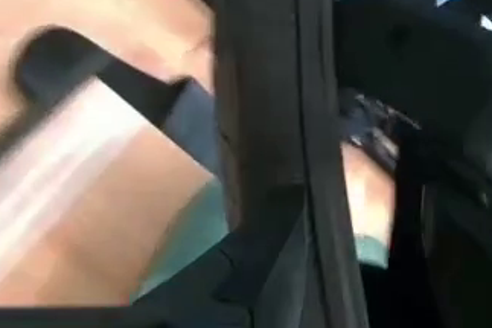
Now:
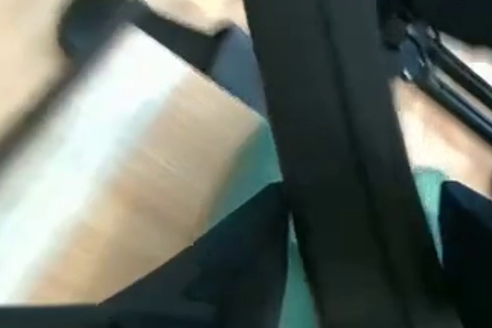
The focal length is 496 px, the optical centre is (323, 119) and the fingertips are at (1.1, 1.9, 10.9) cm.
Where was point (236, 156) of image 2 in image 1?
[183, 213]
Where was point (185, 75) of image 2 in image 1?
[138, 127]
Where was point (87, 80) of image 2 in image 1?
[44, 124]
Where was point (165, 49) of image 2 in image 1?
[121, 100]
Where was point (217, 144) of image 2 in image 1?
[165, 198]
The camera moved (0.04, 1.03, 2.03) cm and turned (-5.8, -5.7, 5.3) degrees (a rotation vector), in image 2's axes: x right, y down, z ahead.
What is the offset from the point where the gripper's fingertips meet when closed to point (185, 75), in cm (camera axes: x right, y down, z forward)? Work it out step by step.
Same point in image 1: (138, 127)
Lens distortion: small
Without the rotation = (138, 127) rotated by (5.8, 5.7, -5.3) degrees = (191, 92)
Parallax in y = 92 - 75 = 17 px
Pixels from centre = 92 - 119 = -27 px
Depth = (focal length * move down - pixels from centre * move ahead) / parallax = (496 * 1.03 - (-27) * 2.03) / 17 = (510.88 - (-54.81)) / 17 = 565.69 / 17 = 33.3 cm
Right of the camera = (x - centre x) * depth / focal length = (185 - 323) * 33.3 / 496 = -9.3 cm
Down from the camera = (y - centre y) * depth / focal length = (75 - 119) * 33.3 / 496 = -3.0 cm
From the fingertips = (right, down, depth) - fingertips = (-9.3, -3.0, 33.3) - (1.1, 1.9, 10.9) = (-10.4, -4.9, 22.4) cm
Would closing now pinch that exact spot? no
